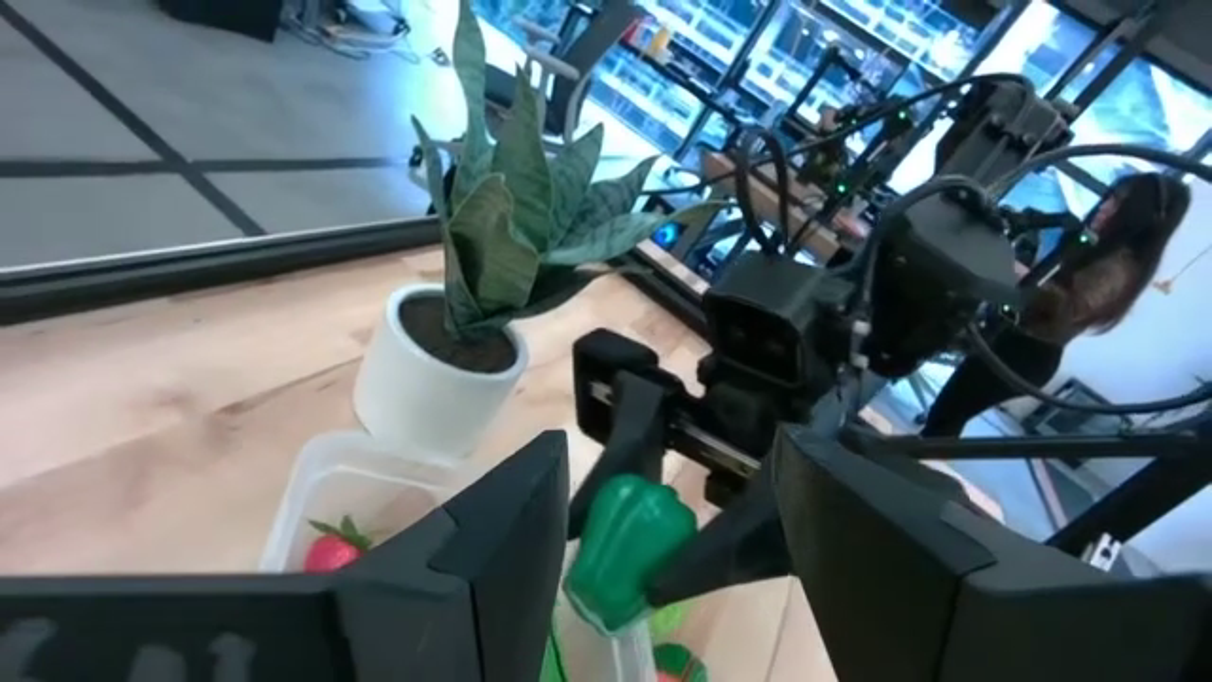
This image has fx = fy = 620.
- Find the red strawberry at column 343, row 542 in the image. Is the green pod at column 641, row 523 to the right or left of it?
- Right.
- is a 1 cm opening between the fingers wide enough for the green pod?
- No.
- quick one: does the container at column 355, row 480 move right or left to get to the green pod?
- Right.
